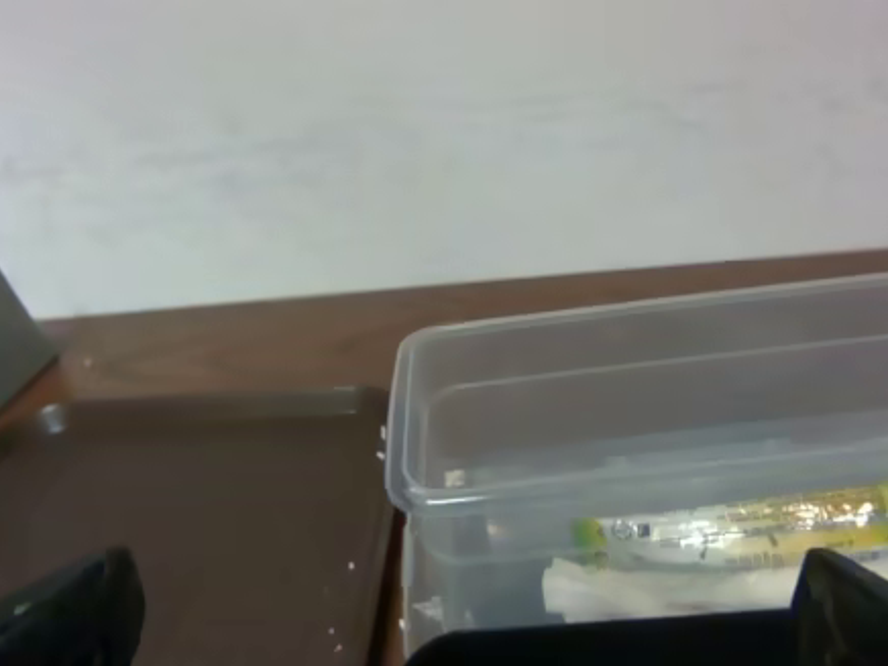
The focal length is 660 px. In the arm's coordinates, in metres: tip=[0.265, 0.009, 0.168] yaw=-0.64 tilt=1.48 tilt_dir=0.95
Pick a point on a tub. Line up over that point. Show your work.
Tub: at (732, 408)
Going straight down, the gripper lands: below the picture
Gap right in the picture ≈ 0.128 m
Gap up in the picture ≈ 0.237 m
Picture right, in the arm's axes = (cos(yaw), sin(yaw)) = (cos(-0.64), sin(-0.64)) = (0.802, -0.597)
Picture up, in the arm's axes = (-sin(yaw), cos(yaw)) = (0.597, 0.802)
Move = gap right × picture right + gap up × picture up = 0.128 × (0.802, -0.597) + 0.237 × (0.597, 0.802) = (0.244, 0.114) m
New position = tip + move = (0.265, 0.009) + (0.244, 0.114) = (0.509, 0.123) m
Distance to move = √(0.244² + 0.114²) = 0.269 m
Lined up to begin with (within 0.02 m)? 0.269 ≥ 0.02, so no
